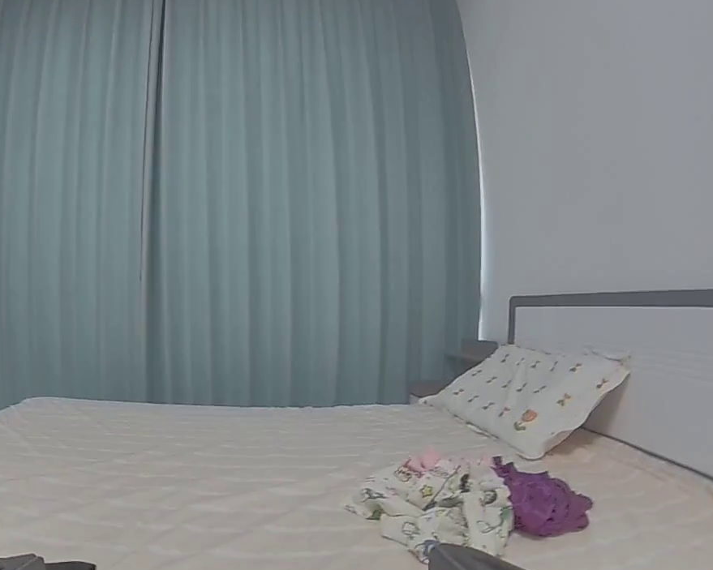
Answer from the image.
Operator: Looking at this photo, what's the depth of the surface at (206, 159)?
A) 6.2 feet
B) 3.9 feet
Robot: A
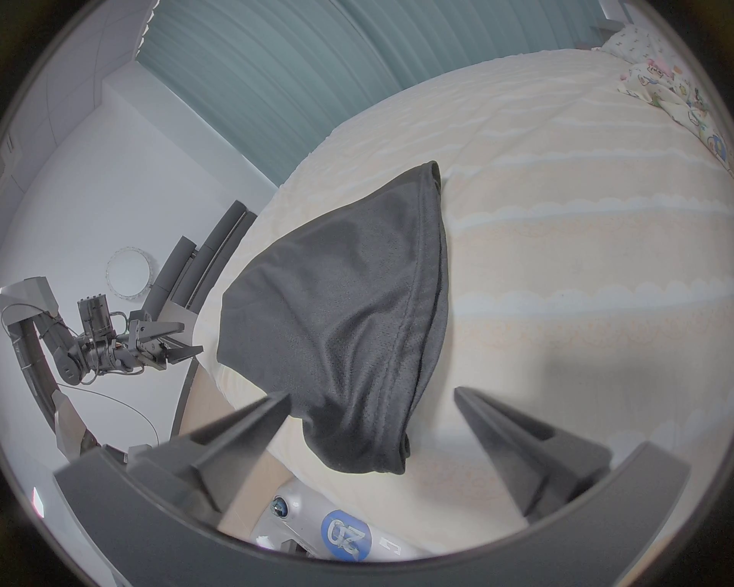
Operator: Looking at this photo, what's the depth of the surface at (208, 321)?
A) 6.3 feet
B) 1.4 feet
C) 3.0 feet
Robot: B
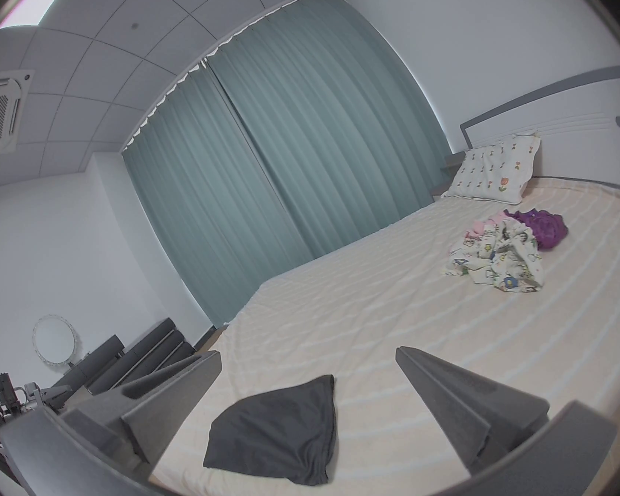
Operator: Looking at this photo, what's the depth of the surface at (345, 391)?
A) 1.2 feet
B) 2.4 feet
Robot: A
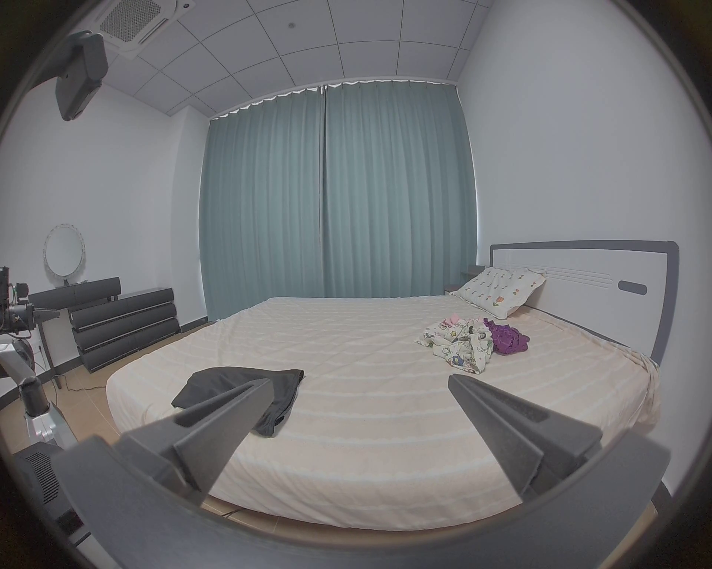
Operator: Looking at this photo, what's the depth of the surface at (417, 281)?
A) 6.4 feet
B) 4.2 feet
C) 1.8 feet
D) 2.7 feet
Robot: A
